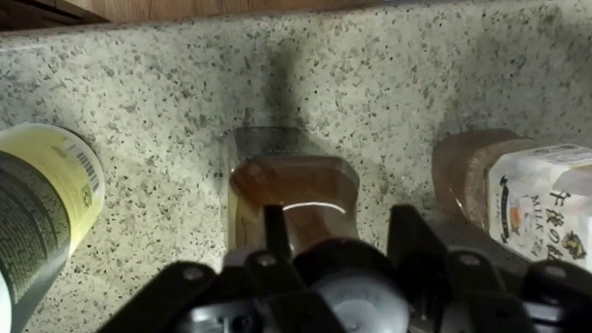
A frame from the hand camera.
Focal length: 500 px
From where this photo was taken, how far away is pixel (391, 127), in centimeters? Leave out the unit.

36.8

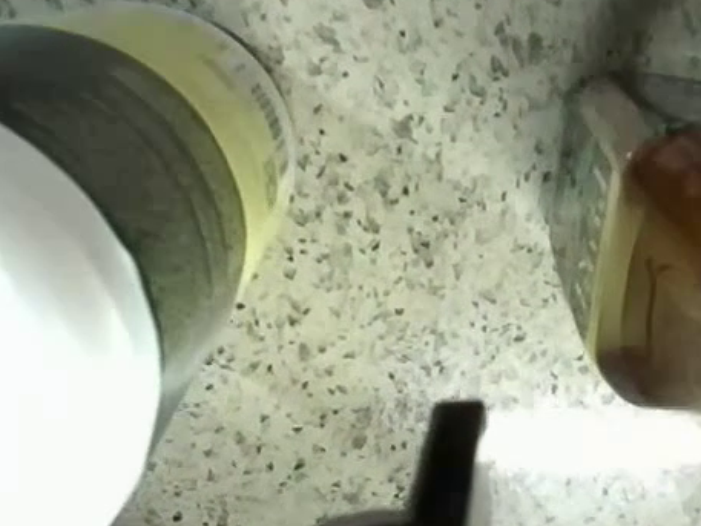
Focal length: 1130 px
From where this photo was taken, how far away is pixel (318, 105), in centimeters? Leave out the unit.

35.0

